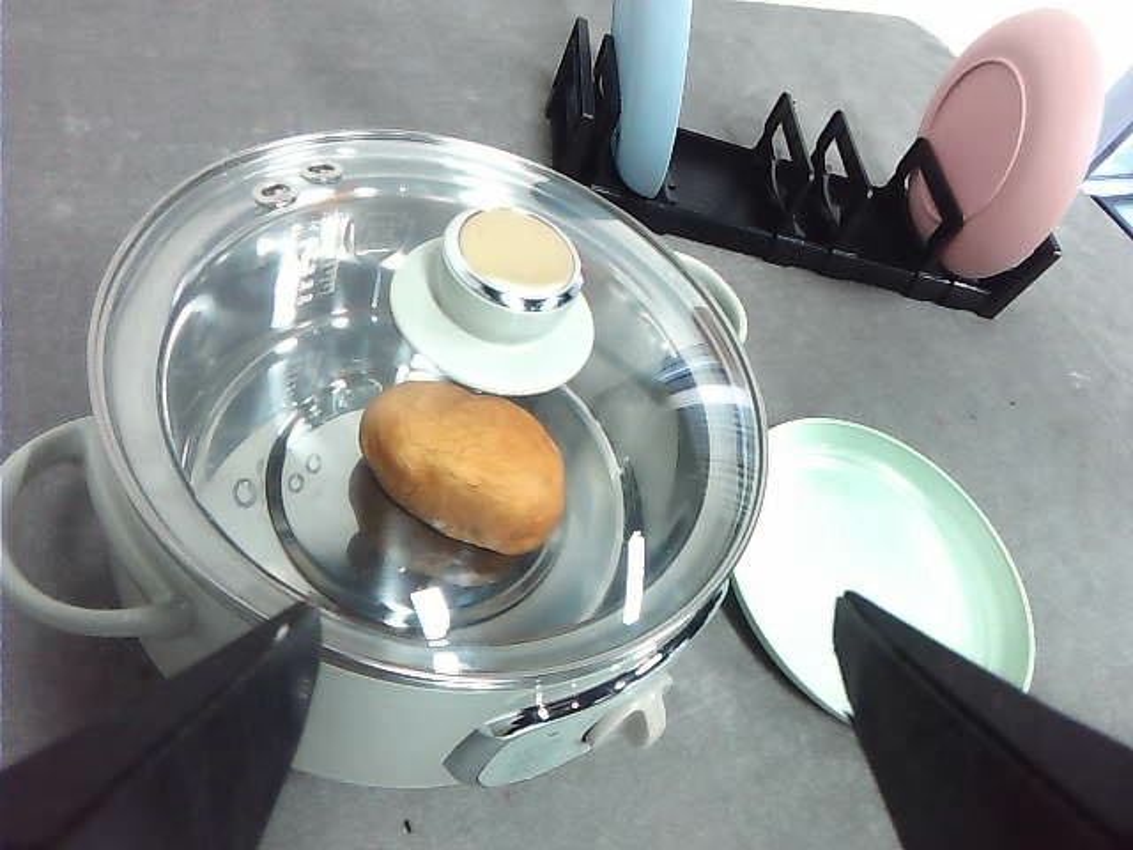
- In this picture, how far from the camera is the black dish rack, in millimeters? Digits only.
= 649
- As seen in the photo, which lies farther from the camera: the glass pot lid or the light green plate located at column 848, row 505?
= light green plate
